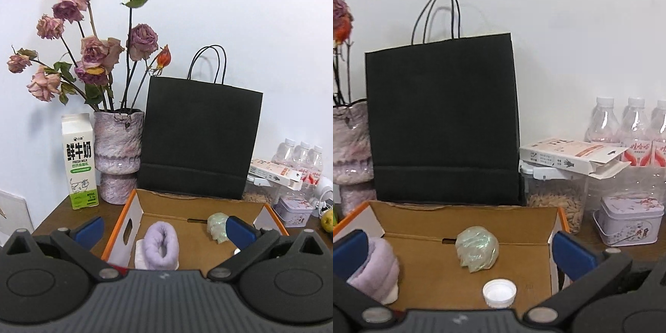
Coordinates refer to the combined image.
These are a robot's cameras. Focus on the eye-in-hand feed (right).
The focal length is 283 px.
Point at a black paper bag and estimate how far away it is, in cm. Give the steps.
Pixel: (443, 119)
Opposite edges: (436, 41), (451, 204)
Size in the image = sqrt((451 - 436)^2 + (204 - 41)^2) = 164 px
Actual size: about 26.2 cm
Distance = focal length * actual size / size in the image = 283 * 26.2 / 164 = 45.2 cm
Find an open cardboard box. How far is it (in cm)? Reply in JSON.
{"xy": [536, 266], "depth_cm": 38.1}
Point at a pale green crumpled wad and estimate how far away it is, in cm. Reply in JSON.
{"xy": [477, 248], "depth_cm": 36.1}
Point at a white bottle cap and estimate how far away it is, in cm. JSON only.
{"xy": [499, 293], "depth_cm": 31.1}
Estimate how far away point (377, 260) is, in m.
0.324
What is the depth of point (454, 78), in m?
0.404
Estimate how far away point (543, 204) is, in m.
0.440
